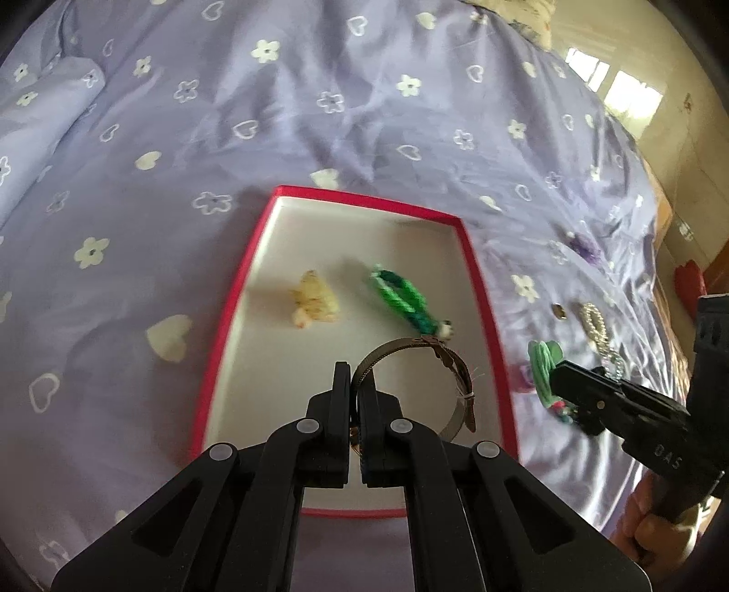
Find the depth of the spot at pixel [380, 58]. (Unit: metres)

0.322

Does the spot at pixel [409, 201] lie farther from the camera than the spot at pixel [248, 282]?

Yes.

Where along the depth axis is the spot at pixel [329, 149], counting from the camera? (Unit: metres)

0.345

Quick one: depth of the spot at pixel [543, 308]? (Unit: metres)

0.284

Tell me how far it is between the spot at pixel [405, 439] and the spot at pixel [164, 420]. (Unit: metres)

0.159

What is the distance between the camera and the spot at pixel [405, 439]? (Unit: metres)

0.071

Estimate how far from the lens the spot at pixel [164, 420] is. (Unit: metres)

0.141

